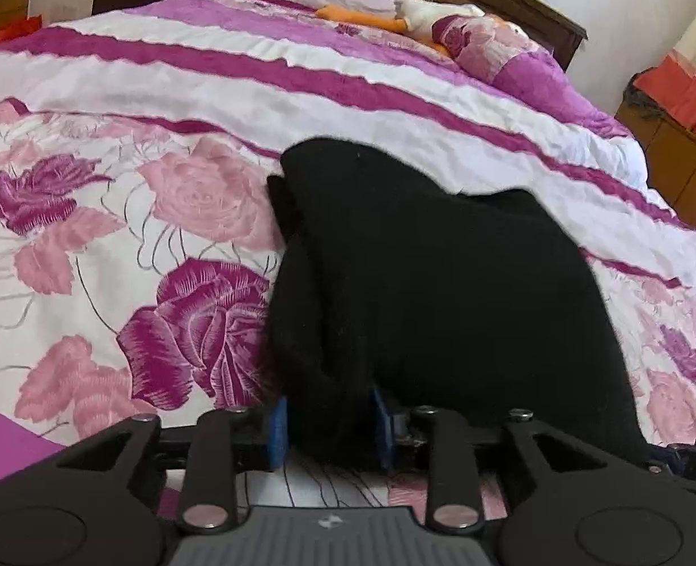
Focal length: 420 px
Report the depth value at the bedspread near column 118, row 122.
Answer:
0.302 m
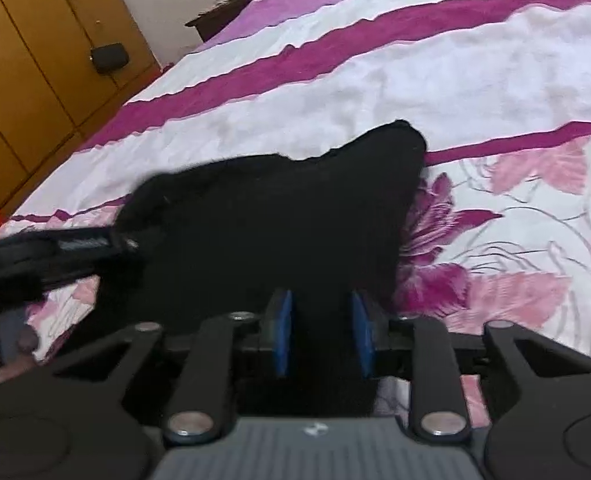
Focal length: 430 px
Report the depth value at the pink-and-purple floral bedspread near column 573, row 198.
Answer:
0.196 m
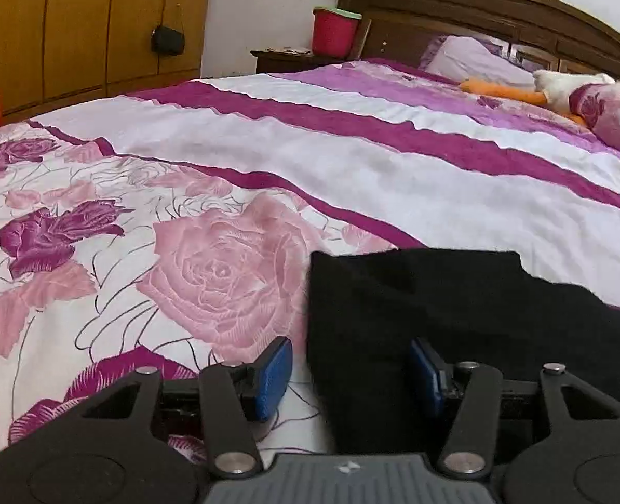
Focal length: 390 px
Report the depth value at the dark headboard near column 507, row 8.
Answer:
1.473 m
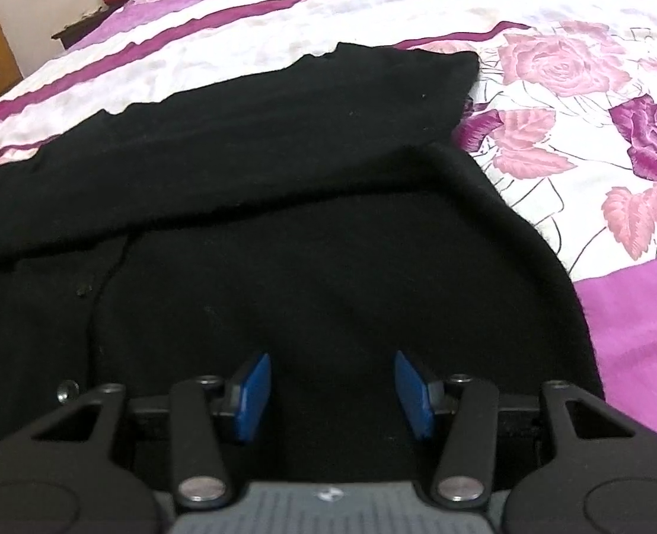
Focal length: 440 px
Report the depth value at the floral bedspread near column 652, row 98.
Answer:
0.229 m
